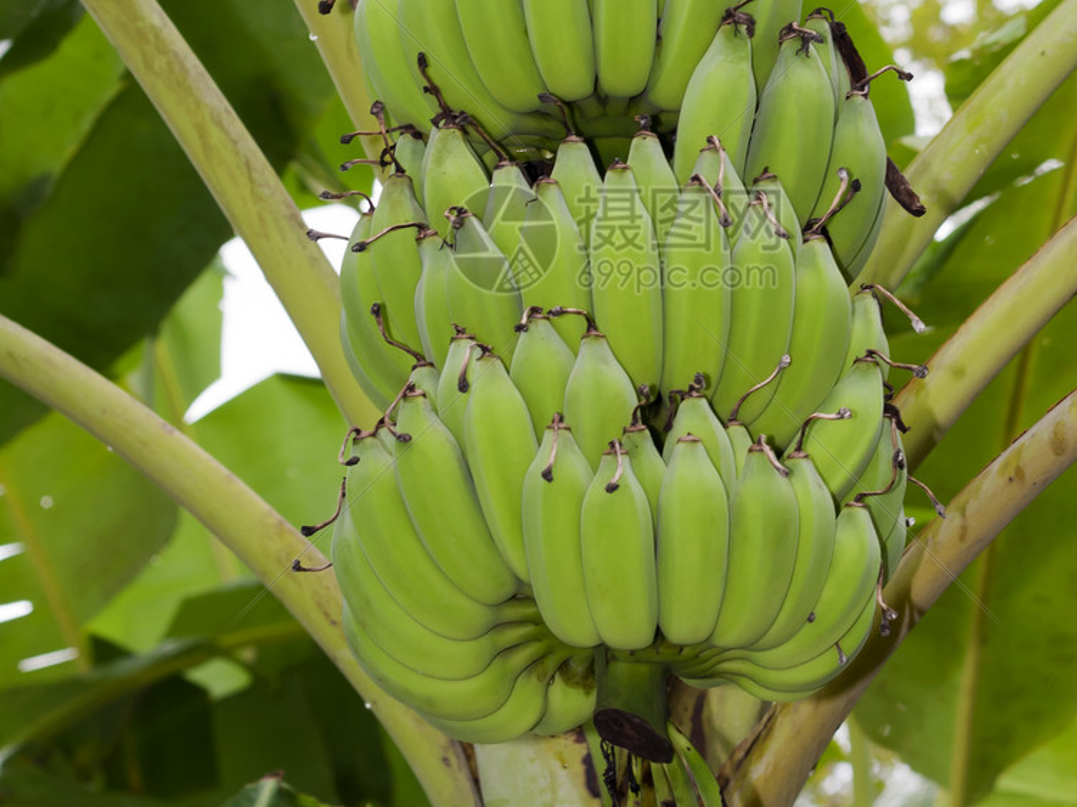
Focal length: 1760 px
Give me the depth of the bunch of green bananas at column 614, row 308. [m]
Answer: 1.018 m
